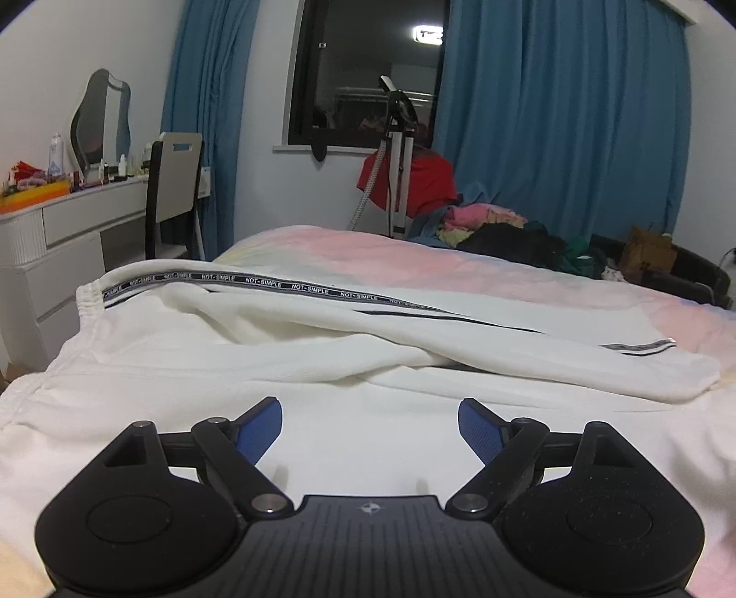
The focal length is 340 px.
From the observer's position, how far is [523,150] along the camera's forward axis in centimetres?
158.5

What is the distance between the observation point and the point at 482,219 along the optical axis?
59.73 inches

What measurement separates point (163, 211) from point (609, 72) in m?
2.429

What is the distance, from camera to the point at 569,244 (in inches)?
53.34

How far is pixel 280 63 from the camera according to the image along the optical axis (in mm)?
1569

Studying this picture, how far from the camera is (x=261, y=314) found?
35.1 cm

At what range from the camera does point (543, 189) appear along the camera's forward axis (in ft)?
5.437

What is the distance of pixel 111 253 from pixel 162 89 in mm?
1222

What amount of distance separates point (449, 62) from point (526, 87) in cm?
43.3

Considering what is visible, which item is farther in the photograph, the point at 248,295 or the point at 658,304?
the point at 658,304

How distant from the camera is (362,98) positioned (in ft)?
5.670

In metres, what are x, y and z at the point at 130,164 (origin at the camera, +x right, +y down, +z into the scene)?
(-1.310, -0.847, 1.367)

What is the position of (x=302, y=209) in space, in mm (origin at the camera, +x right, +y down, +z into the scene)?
(-420, -659, 1924)

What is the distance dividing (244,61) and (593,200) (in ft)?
7.200

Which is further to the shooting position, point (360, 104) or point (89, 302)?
point (360, 104)

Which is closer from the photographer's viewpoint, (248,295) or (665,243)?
(248,295)

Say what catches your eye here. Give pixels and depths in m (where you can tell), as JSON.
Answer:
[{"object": "white dresser", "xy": [69, 230]}, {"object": "steamer stand", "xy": [398, 152], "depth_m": 1.168}, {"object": "bed", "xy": [460, 262], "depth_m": 0.708}]

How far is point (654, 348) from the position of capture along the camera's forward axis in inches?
18.18
